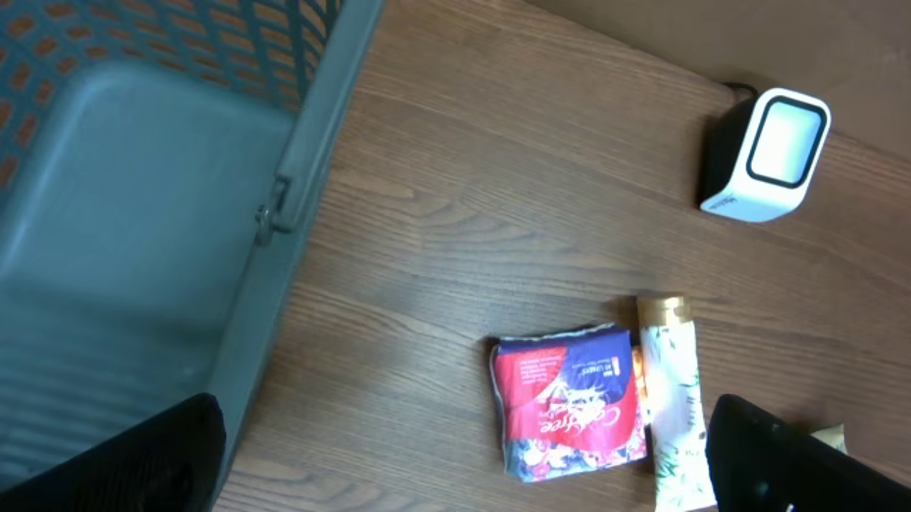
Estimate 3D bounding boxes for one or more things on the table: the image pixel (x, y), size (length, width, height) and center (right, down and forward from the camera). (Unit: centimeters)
white and black speaker: [760, 160], [11.5, 8.6, 9.1], [32.5, -10.1, 49.4] cm

